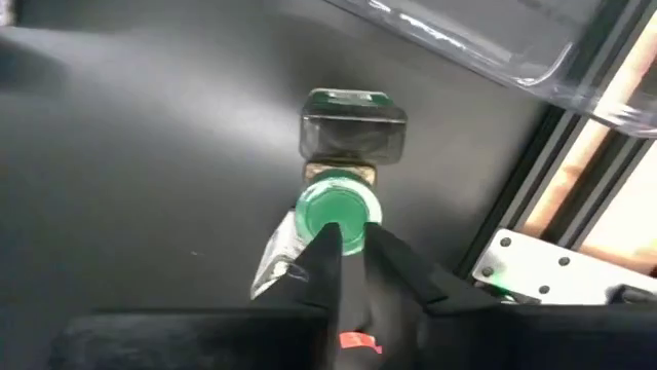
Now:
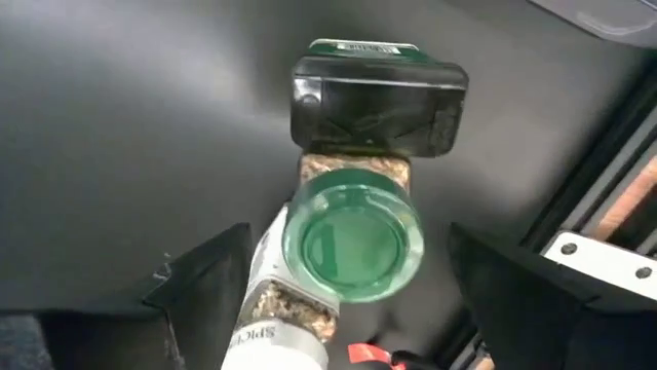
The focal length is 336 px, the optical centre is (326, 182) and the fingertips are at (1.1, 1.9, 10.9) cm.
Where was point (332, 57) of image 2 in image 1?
[325, 103]
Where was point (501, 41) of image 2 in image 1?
[442, 90]
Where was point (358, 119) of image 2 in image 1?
[341, 141]
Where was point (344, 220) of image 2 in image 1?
[334, 198]
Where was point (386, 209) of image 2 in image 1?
[359, 191]
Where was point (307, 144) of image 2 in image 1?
[310, 157]
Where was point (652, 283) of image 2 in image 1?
[571, 269]
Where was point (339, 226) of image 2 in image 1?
[331, 202]
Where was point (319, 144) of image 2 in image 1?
[317, 156]
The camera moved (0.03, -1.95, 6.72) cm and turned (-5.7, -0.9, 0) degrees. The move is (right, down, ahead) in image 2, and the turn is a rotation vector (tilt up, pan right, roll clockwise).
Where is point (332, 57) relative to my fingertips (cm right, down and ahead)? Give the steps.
In image 1: (325, 103)
Lens distortion: small
With the camera's turn undone = (325, 103) rotated by (5.7, 0.9, 0) degrees = (330, 67)
Parallax in y = 67 − 57 = 10 px
Pixels from centre = 67 − 182 = -115 px
Depth = (focal length × move down − pixels from centre × move ahead) ÷ parallax = (336 × (-1.95) − (-115) × 6.72) ÷ 10 = (-655.2 − (-772.8)) ÷ 10 = 117.6 ÷ 10 = 11.8 cm
Right of the camera = (x − centre x) × depth ÷ focal length = (332 − 326) × 11.8 ÷ 336 = 0.2 cm
Down from the camera = (y − centre y) × depth ÷ focal length = (57 − 182) × 11.8 ÷ 336 = -4.4 cm
From the fingertips = (right, down, depth) − fingertips = (0.2, -4.4, 11.8) − (1.1, 1.9, 10.9) = (-0.9, -6.3, 0.9) cm
Would the fingertips close on that exact spot? no
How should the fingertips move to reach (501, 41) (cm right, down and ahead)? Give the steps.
In image 1: (442, 90)
Lens distortion: small
With the camera's turn undone = (442, 90) rotated by (5.7, 0.9, 0) degrees = (452, 52)
Parallax in x = 452 − 501 = -49 px
Pixels from centre = 452 − 326 = 126 px
Depth = (focal length × move right − pixels from centre × move ahead) ÷ parallax = (336 × 0.03 − 126 × 6.72) ÷ (-49) = (10.08 − 846.72) ÷ (-49) = -836.64 ÷ (-49) = 17.1 cm
Right of the camera ≈ 9.0 cm
Down from the camera ≈ -7.3 cm
From the fingertips = (right, down, depth) − fingertips = (9.0, -7.3, 17.1) − (1.1, 1.9, 10.9) = (7.9, -9.2, 6.2) cm
Would the fingertips close on that exact spot? no
